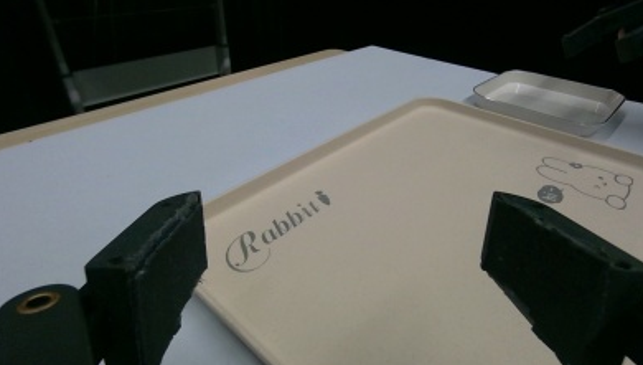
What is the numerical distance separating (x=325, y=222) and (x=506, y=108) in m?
0.31

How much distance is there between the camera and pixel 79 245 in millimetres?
241

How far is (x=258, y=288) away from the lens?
0.21 meters

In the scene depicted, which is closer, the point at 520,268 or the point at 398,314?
the point at 520,268

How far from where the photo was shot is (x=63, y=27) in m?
1.45

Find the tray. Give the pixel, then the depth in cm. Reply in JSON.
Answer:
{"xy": [426, 195], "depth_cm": 30.0}

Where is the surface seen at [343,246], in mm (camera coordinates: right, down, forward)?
(15, 44, 247)

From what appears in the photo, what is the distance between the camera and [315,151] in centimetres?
33.6

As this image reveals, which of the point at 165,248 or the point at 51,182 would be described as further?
the point at 51,182

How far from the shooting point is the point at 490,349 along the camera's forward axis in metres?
0.19

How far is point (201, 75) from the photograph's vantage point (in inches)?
75.28

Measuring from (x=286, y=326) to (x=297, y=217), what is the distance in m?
0.09

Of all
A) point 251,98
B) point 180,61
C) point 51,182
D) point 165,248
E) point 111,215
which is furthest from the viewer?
point 180,61

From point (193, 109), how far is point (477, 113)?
1.116ft

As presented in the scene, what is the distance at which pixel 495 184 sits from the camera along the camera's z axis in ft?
1.04

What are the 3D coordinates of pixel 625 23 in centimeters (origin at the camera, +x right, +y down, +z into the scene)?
(32.4, -16.9, 39.0)

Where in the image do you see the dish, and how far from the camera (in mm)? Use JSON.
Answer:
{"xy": [549, 96], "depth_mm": 503}

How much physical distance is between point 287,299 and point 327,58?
1.651ft

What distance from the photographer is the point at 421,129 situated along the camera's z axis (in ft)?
1.31
